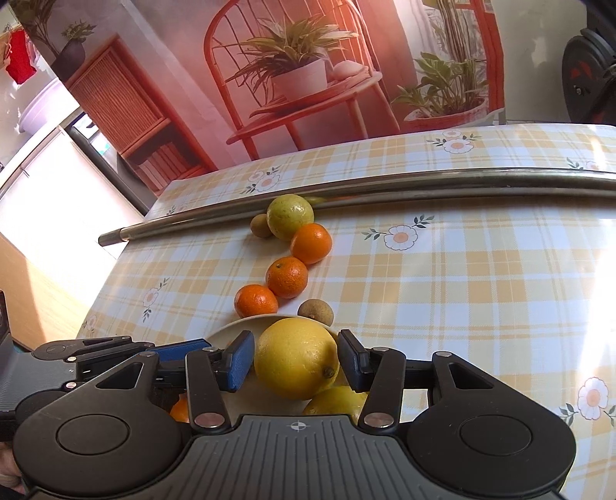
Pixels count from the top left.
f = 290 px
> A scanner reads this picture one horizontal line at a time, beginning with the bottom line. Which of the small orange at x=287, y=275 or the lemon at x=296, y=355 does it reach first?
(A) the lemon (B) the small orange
A
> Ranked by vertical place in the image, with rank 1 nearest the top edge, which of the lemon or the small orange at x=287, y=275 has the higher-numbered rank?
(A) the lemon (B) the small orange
A
